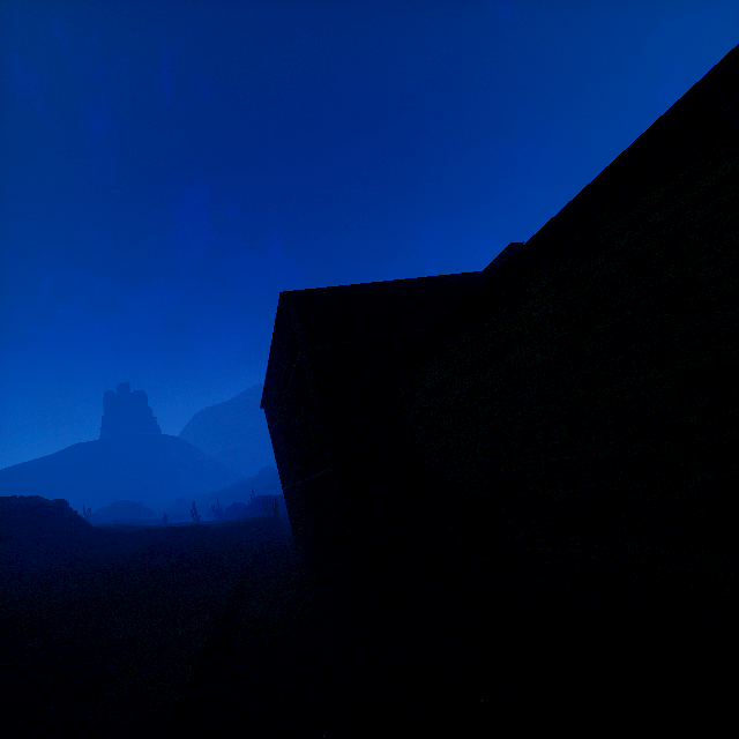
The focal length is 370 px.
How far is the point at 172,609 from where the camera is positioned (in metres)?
19.5

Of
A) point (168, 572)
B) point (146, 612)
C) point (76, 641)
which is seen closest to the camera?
point (76, 641)

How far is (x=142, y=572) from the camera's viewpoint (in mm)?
26375

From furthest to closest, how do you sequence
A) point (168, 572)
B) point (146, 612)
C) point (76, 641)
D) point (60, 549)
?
point (60, 549)
point (168, 572)
point (146, 612)
point (76, 641)

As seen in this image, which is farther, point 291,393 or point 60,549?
point 60,549

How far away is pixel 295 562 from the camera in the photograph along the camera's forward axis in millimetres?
26219

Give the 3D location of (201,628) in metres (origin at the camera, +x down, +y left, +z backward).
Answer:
(12.12, 7.86, -17.28)

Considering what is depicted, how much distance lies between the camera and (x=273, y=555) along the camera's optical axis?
31656mm

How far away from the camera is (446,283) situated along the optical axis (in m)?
15.3

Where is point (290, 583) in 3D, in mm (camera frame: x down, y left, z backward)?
(11521, 4254, -19875)

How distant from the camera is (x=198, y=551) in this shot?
37094 millimetres

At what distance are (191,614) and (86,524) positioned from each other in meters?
36.7

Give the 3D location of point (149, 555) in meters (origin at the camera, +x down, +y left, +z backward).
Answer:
(17.49, 20.63, -34.66)

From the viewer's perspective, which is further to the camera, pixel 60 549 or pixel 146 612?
pixel 60 549

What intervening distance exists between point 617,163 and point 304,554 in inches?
903

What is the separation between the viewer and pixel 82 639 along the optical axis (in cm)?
1473

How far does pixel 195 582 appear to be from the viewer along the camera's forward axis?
24.8 meters

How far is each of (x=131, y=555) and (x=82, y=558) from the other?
419 cm

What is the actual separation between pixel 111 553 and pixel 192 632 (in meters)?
26.4

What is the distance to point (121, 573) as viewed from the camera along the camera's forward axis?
24625mm

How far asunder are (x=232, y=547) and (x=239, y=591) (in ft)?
57.7

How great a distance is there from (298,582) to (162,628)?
644 cm
